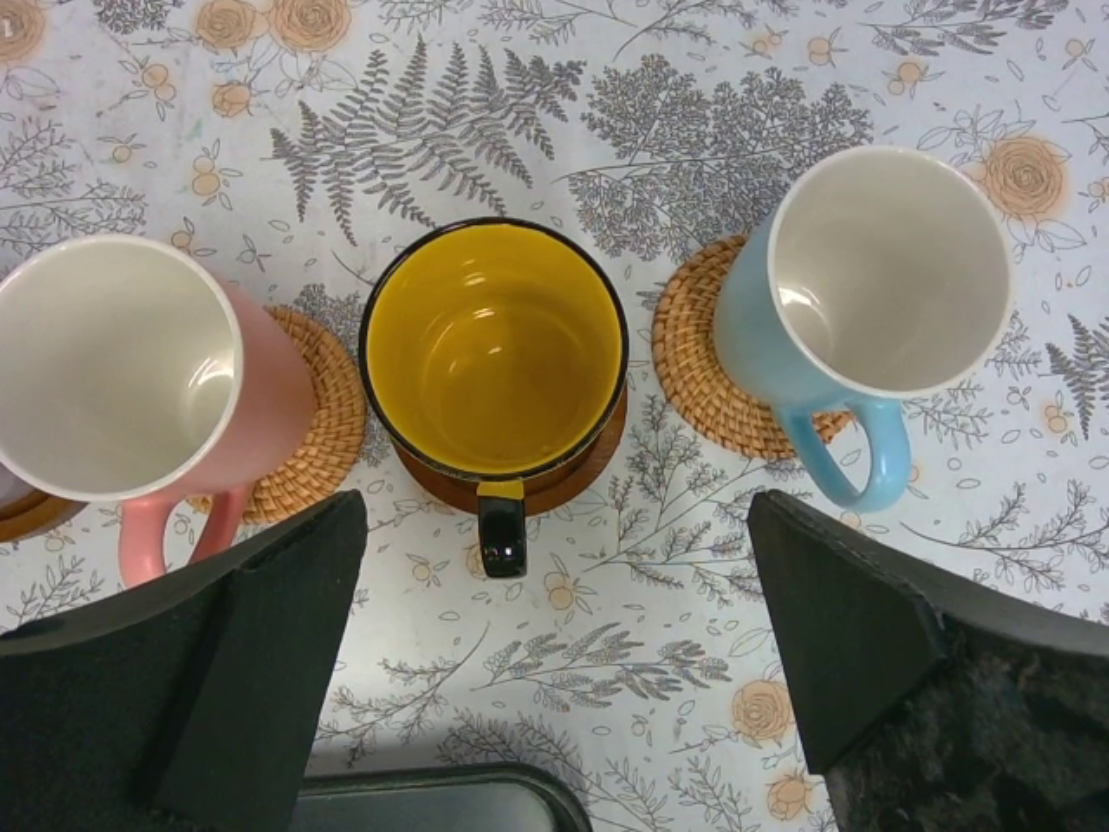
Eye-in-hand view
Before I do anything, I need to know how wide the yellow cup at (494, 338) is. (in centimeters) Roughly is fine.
About 8 centimeters
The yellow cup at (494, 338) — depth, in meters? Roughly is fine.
About 0.31 meters
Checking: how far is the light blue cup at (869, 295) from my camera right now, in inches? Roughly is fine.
About 11 inches
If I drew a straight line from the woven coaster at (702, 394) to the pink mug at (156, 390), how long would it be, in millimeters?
About 235 millimeters
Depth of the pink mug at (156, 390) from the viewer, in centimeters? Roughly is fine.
About 28 centimeters
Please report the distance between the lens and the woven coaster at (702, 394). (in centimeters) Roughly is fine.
About 31 centimeters
